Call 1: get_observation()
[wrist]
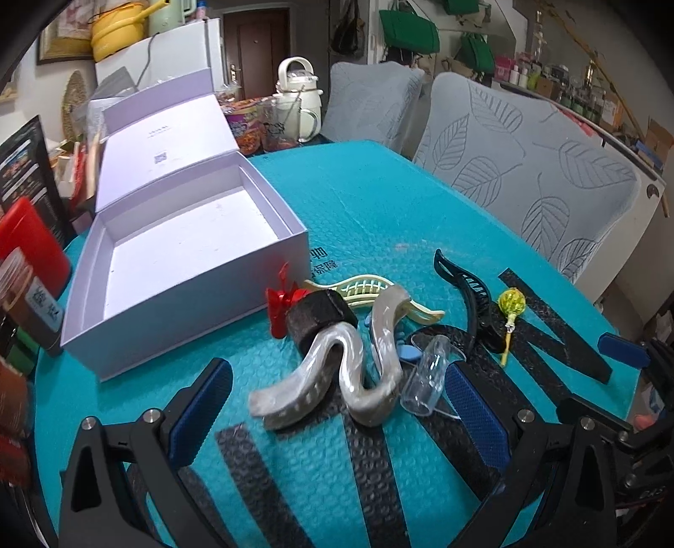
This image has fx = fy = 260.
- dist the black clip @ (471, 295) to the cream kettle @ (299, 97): 19 inches
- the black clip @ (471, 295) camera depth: 8 inches
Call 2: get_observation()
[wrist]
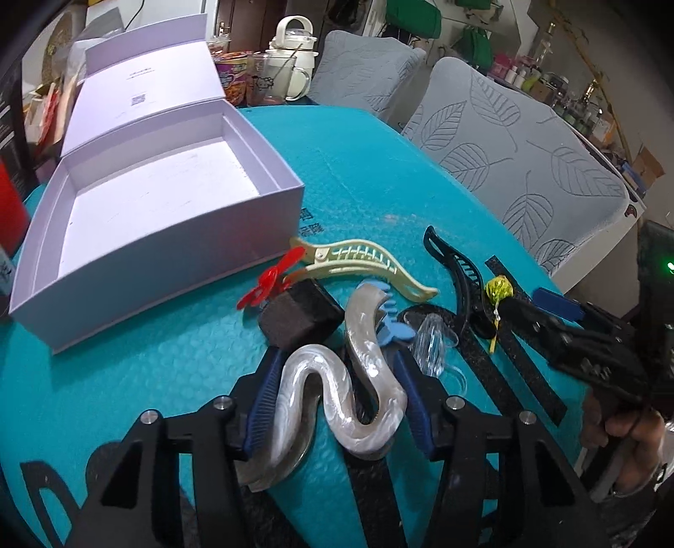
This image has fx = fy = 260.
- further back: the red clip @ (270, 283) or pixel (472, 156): pixel (472, 156)
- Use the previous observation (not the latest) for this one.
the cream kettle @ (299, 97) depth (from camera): 16 inches
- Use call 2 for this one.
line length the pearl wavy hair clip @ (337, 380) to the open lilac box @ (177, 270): 4 inches
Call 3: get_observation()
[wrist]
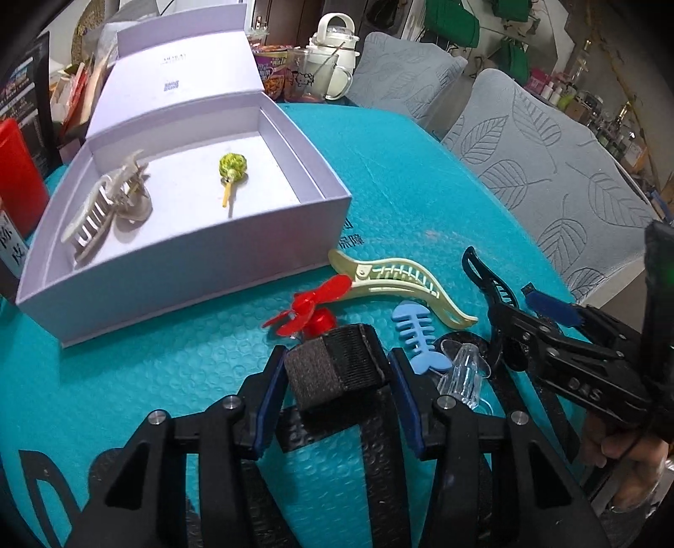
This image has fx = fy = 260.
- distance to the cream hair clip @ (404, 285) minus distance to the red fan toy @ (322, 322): 1 inch
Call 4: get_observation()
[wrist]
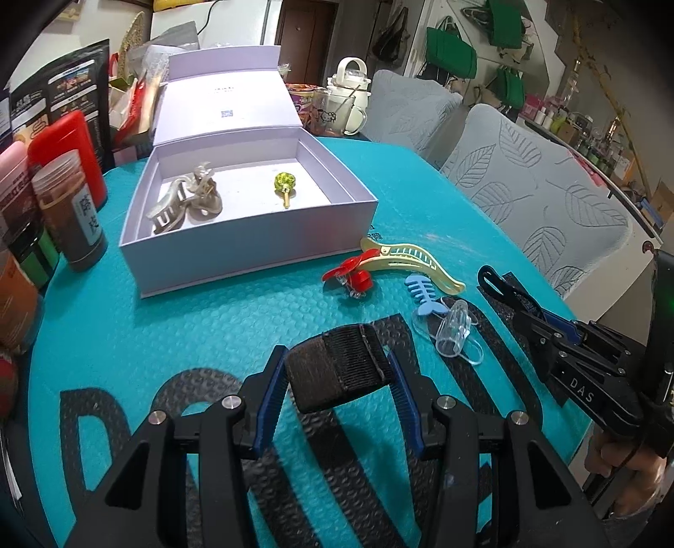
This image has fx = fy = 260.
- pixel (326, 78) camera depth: 110 inches
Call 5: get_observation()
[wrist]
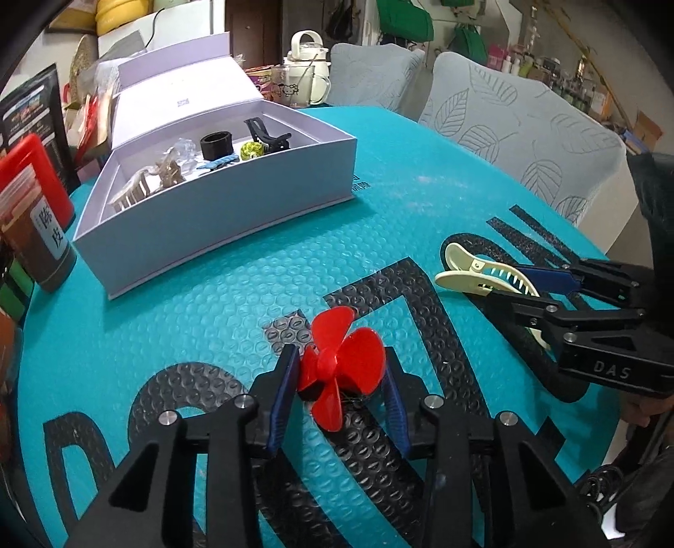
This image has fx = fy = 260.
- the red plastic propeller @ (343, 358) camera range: 4 inches
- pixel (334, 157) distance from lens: 7 inches
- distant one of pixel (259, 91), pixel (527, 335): pixel (259, 91)
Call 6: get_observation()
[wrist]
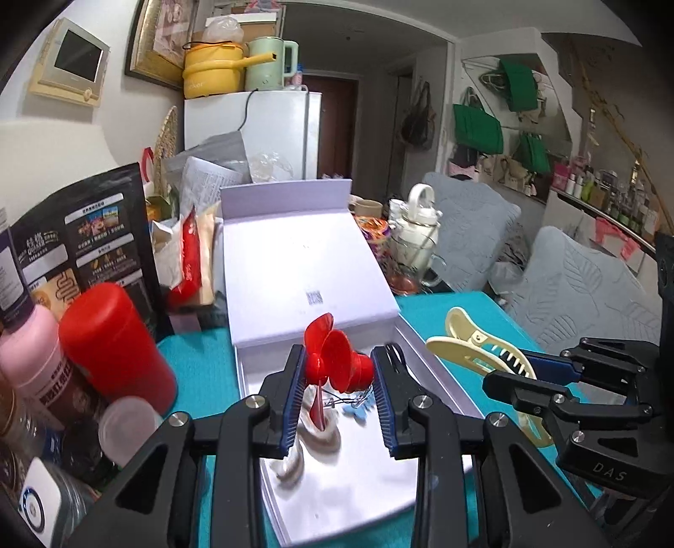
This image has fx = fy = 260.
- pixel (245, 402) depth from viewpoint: 3 inches
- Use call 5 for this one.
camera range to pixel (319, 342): 4 inches
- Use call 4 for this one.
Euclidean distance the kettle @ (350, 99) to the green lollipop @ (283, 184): 12 inches
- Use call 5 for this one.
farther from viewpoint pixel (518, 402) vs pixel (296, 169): pixel (296, 169)
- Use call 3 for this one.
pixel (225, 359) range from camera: 5 inches
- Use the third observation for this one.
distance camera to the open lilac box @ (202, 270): 5 inches
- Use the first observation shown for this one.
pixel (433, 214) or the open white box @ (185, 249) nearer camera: the open white box @ (185, 249)
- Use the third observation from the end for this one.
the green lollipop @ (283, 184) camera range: 11 inches
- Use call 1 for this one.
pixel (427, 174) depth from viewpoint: 14 inches
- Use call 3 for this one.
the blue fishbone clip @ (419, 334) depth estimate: 6 inches
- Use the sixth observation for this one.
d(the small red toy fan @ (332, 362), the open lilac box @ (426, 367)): 9 inches
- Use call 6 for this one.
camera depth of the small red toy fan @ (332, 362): 4 inches
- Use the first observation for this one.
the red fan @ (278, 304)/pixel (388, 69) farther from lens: pixel (388, 69)
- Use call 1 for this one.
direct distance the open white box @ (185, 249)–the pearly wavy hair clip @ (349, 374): 9 inches
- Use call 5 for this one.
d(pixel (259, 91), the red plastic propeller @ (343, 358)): 21 inches
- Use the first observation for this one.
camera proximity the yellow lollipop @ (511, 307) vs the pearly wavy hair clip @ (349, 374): the pearly wavy hair clip
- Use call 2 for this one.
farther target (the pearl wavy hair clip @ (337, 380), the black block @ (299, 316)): the black block
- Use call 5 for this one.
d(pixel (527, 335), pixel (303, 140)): 11 inches
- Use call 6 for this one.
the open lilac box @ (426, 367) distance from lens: 12 inches
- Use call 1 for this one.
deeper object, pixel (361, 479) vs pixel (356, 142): pixel (356, 142)
